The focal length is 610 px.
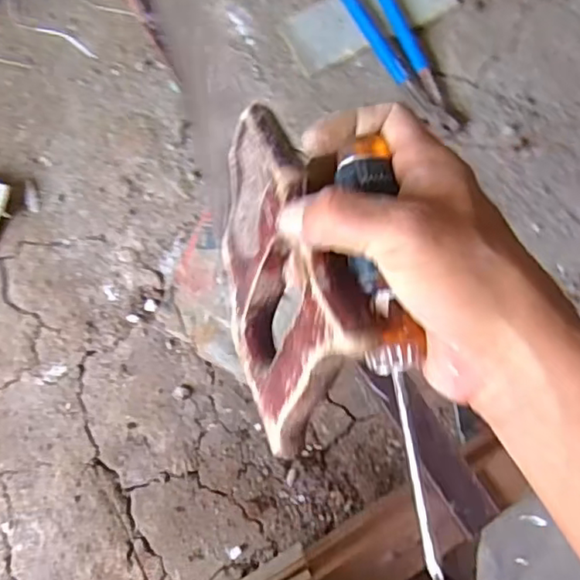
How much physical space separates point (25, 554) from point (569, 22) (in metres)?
0.901

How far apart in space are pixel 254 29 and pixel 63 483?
1.951 feet

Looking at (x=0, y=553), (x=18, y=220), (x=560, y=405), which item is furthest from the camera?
(x=18, y=220)

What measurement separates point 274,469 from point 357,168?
47.0 centimetres

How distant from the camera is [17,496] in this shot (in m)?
0.642

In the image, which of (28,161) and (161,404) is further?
(28,161)

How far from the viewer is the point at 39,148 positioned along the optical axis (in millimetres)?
754

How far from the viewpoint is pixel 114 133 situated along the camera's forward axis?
75.8cm

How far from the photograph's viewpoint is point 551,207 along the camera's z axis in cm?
73.8

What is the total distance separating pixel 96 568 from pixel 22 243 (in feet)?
1.230

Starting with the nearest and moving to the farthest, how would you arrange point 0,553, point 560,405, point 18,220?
1. point 560,405
2. point 0,553
3. point 18,220

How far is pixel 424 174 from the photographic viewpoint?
10.09 inches

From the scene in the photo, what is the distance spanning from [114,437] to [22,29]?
53.7cm

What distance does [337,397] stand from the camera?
69.2 cm

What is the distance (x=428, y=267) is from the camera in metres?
0.230

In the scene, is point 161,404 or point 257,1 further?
point 257,1

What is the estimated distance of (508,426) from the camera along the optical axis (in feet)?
0.821

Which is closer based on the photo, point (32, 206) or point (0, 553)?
point (0, 553)

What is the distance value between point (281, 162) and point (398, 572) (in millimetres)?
418

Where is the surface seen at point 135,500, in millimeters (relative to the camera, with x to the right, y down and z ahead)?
(-165, 226, 641)

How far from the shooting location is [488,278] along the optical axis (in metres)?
0.227

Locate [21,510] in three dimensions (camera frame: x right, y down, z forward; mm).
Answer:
(-287, 236, 639)

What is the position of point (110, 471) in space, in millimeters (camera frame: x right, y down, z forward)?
(-194, 196, 648)
